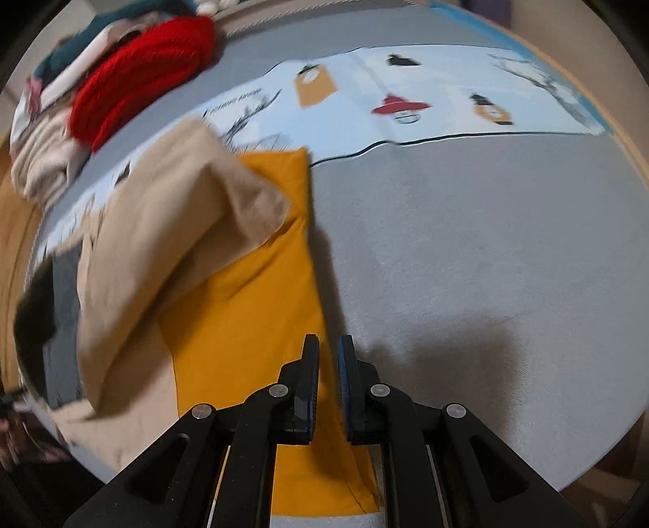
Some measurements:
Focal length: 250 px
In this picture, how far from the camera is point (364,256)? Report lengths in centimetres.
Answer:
20.2 centimetres
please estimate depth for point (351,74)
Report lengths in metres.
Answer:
0.304 metres
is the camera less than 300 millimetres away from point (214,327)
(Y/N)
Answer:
Y
